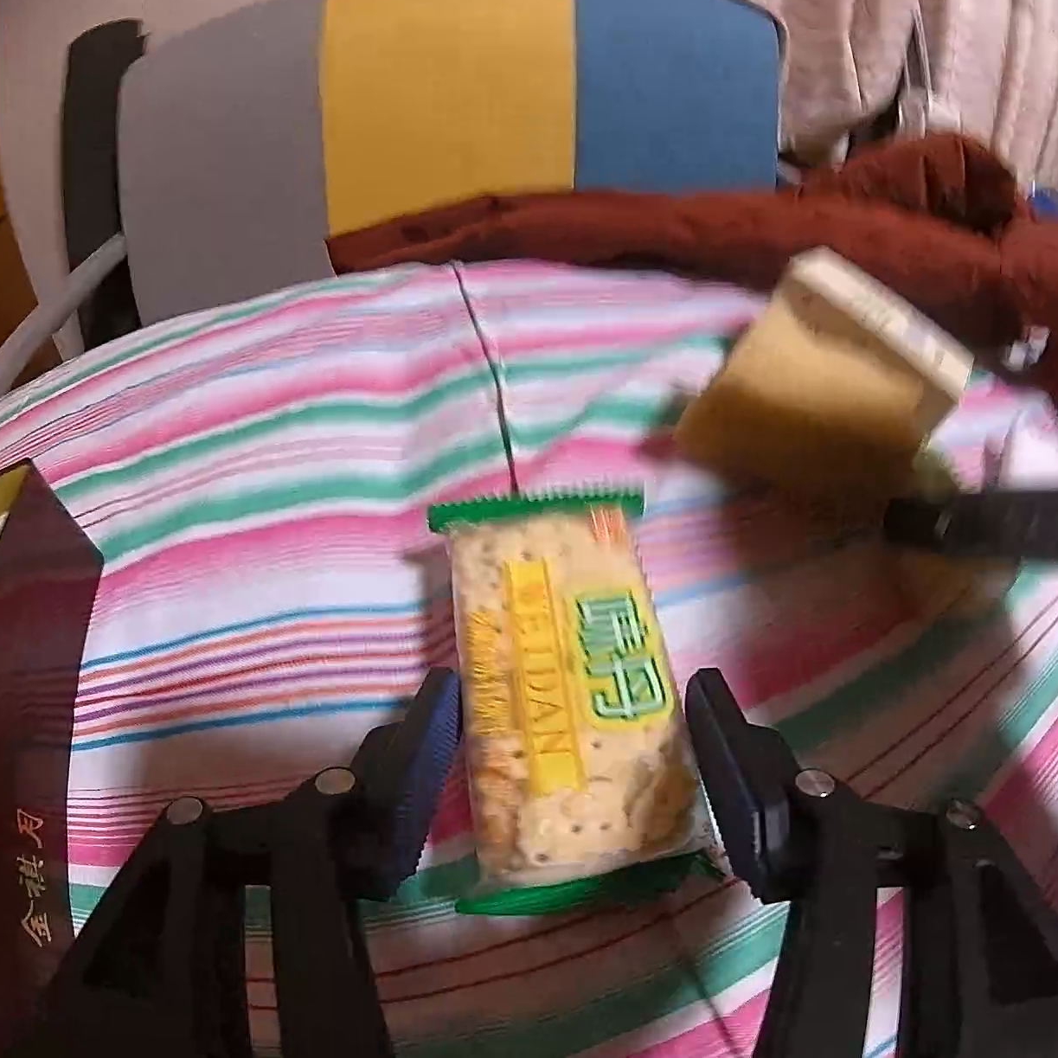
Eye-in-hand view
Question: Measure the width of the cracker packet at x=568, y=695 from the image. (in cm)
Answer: 5 cm, roughly.

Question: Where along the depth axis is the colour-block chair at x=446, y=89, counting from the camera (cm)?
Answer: The camera is 55 cm from the colour-block chair at x=446, y=89.

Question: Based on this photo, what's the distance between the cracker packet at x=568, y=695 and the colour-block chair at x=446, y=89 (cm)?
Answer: About 82 cm.

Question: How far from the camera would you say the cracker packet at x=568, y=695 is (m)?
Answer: The cracker packet at x=568, y=695 sits about 0.11 m away.

